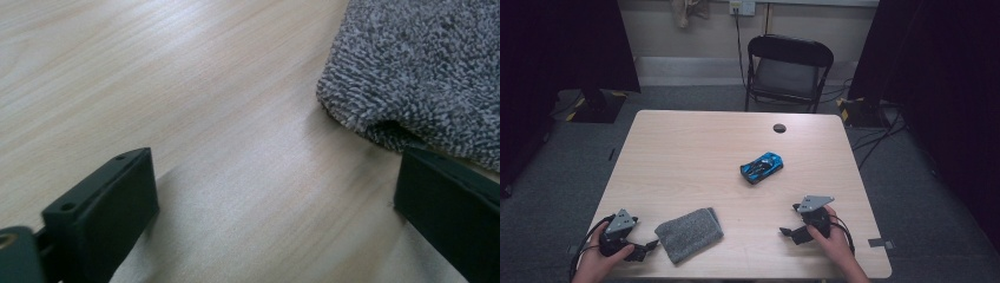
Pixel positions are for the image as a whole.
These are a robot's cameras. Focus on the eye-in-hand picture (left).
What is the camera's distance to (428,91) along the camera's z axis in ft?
0.307

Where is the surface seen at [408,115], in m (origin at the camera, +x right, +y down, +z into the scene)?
(0.055, -0.009, 0.088)

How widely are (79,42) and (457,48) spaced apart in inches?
7.23

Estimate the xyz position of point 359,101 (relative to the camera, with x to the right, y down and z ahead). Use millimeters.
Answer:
(39, -15, 91)

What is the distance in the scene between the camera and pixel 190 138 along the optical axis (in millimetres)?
113

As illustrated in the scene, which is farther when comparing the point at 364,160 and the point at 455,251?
the point at 364,160

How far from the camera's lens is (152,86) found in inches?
4.94

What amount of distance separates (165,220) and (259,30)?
0.362 feet

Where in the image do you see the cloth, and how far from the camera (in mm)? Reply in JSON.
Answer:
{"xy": [426, 71], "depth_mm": 101}

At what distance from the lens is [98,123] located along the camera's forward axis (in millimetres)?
116

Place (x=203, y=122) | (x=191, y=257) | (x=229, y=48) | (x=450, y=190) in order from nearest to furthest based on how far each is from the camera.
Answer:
(x=450, y=190) < (x=191, y=257) < (x=203, y=122) < (x=229, y=48)

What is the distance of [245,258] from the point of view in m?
0.091

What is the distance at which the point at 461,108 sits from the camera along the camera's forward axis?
0.299 feet

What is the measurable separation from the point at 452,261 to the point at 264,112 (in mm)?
83

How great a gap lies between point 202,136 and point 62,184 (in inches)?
2.33

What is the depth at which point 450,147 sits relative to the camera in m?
0.091

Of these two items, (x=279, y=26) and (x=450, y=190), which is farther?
(x=279, y=26)

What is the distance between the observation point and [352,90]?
3.67 inches
